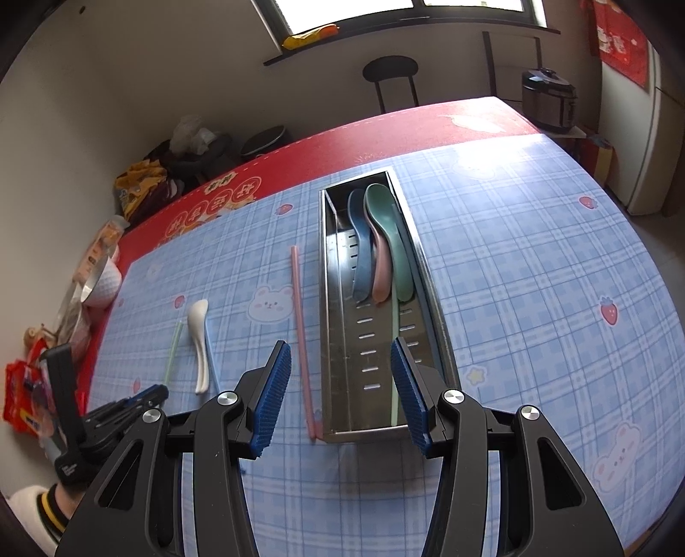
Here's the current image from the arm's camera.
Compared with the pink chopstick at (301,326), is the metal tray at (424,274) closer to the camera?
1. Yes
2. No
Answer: 1
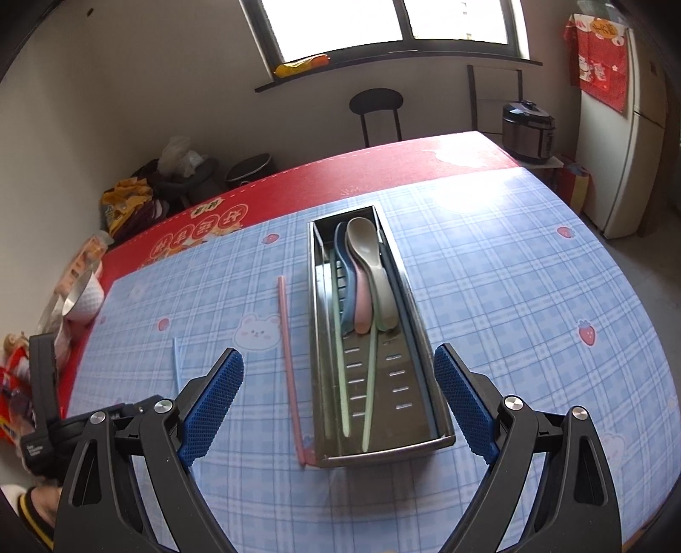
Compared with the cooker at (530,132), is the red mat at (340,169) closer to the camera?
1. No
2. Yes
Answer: 2
